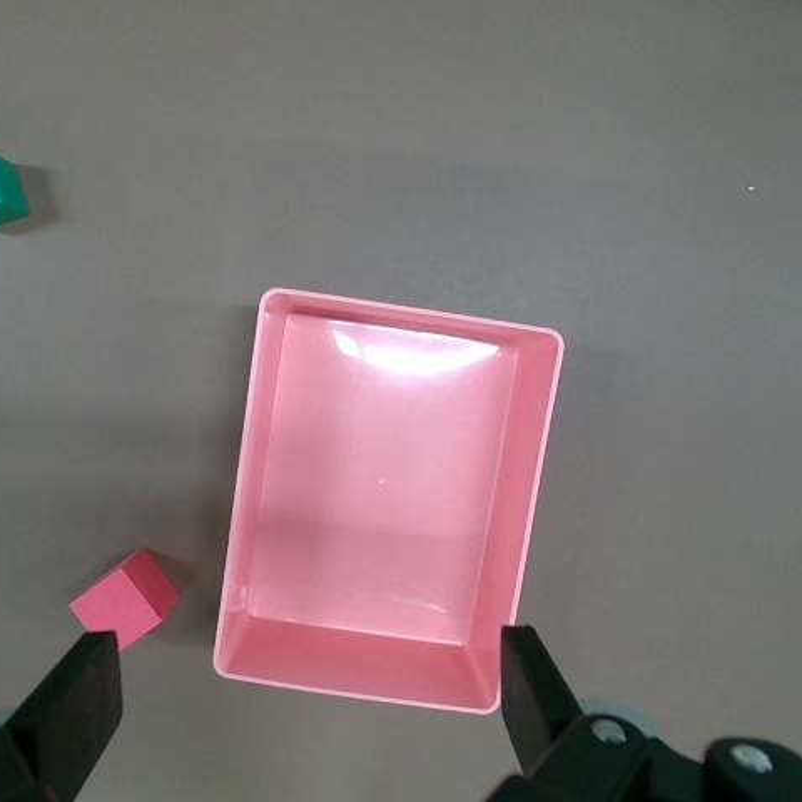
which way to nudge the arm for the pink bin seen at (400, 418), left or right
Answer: right
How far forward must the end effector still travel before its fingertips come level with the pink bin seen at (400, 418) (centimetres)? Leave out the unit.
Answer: 44
